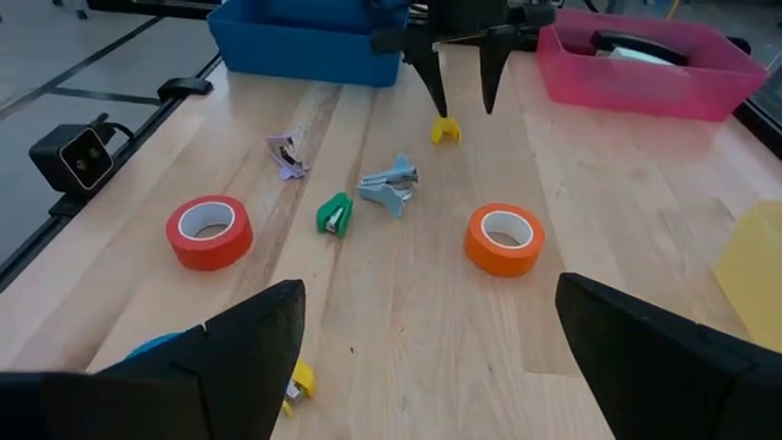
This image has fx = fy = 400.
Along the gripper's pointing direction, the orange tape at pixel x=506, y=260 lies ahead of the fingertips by 7.1 inches.
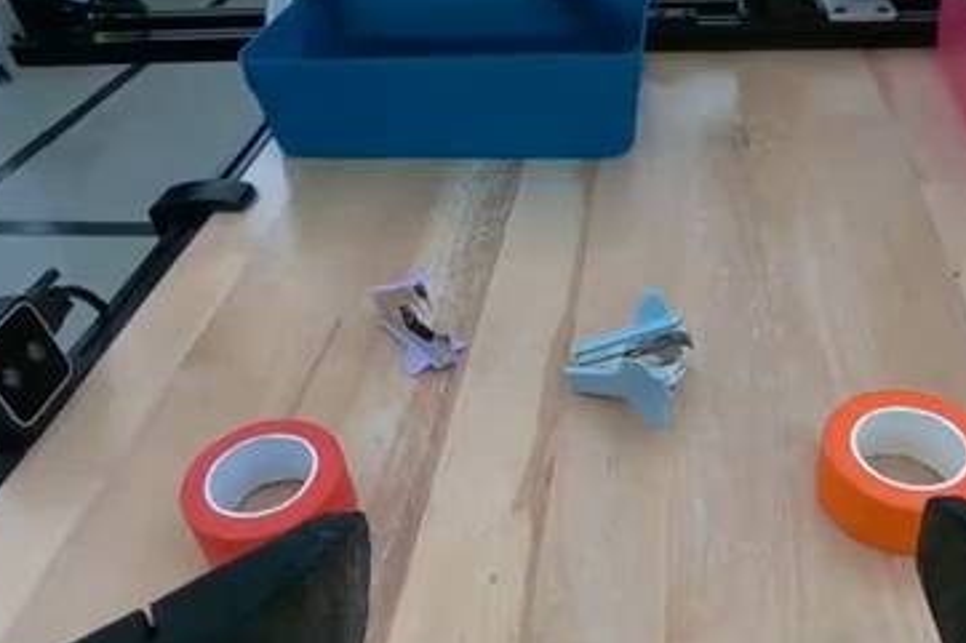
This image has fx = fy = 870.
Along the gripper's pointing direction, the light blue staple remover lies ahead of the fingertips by 9.5 inches.
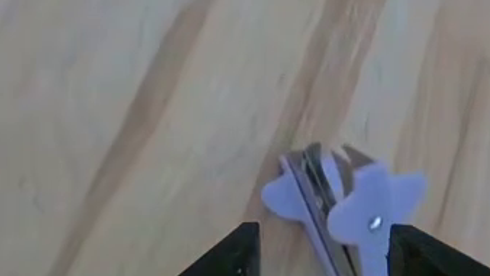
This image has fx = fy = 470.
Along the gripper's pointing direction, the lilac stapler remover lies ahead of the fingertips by 0.6 inches.
